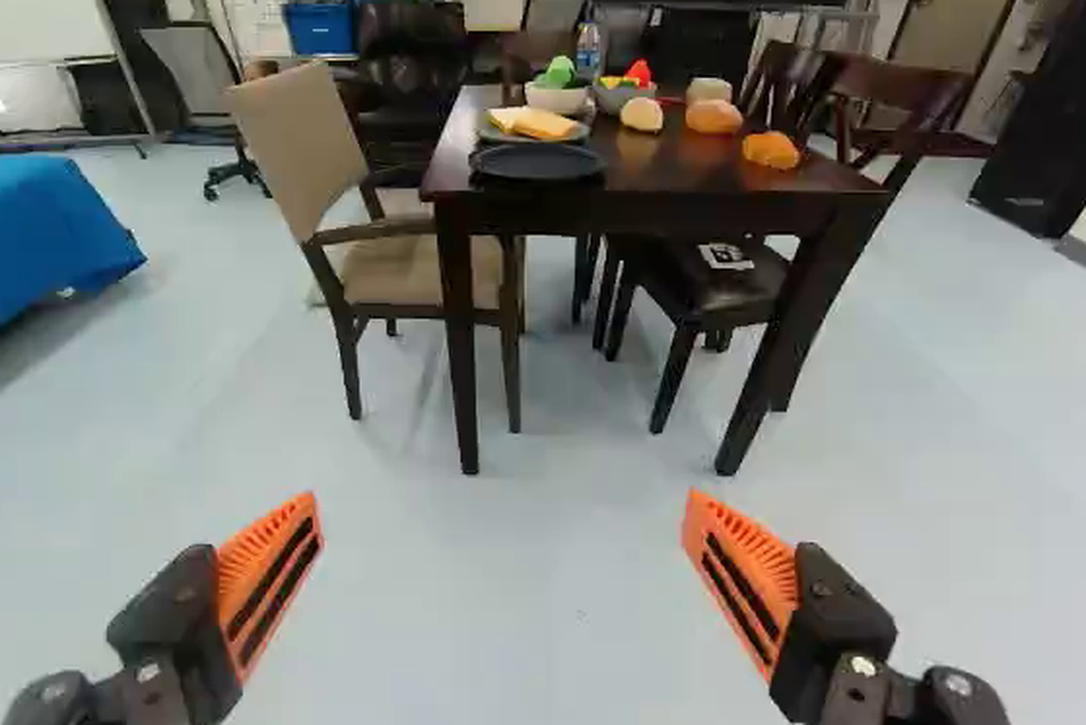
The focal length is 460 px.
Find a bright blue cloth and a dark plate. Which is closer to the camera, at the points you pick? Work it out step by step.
Bright blue cloth: at (2, 238), depth ≈ 149.6 cm
Dark plate: at (525, 160), depth ≈ 82.6 cm
Comparison: 82.6 < 149.6
Closer: dark plate
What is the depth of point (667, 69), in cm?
325.7
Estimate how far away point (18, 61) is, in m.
3.751
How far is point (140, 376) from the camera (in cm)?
148.4
